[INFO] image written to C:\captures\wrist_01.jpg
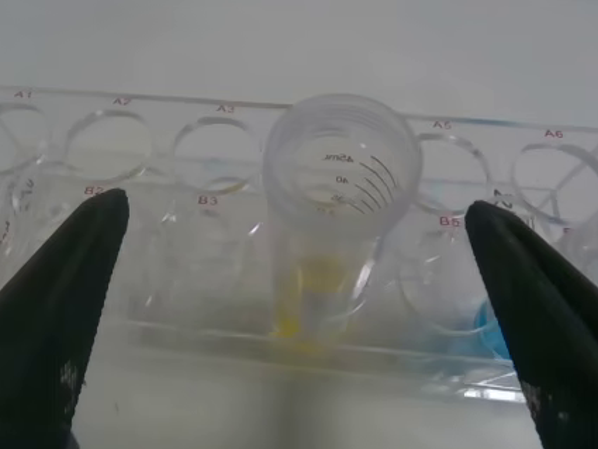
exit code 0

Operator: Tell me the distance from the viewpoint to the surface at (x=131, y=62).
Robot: Its depth is about 0.258 metres.
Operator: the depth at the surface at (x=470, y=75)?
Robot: The depth is 0.266 metres.
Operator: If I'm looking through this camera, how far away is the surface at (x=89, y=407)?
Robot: That's 0.171 metres.
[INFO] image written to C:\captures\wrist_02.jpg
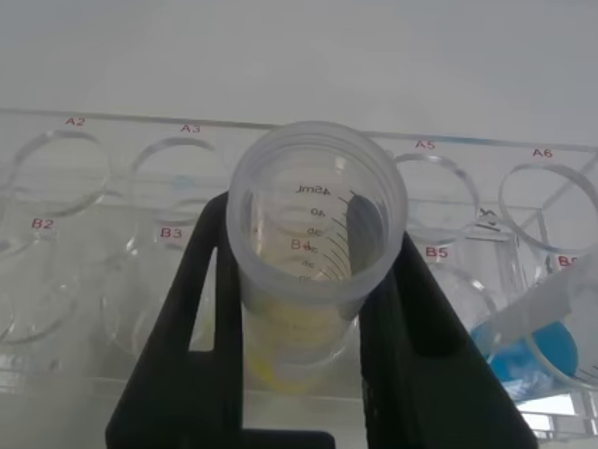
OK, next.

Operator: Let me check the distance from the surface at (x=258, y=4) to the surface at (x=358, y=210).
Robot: Just about 0.218 metres.
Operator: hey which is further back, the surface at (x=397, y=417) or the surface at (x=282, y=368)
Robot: Probably the surface at (x=282, y=368).
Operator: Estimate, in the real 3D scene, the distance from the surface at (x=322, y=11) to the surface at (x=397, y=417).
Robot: Looks like 0.259 metres.
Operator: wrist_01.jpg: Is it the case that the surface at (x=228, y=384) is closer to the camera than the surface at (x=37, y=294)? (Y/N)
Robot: N
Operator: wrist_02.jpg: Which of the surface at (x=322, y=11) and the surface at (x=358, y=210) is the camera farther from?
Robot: The surface at (x=322, y=11) is further away.
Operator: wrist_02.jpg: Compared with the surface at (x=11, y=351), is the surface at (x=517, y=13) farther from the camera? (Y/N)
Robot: Y
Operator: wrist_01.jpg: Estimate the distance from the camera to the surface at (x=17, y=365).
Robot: Somewhere near 0.067 metres.
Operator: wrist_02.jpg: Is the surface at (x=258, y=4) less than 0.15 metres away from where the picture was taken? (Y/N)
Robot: N
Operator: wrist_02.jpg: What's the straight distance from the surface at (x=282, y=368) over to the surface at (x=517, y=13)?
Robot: It comes to 0.269 metres.
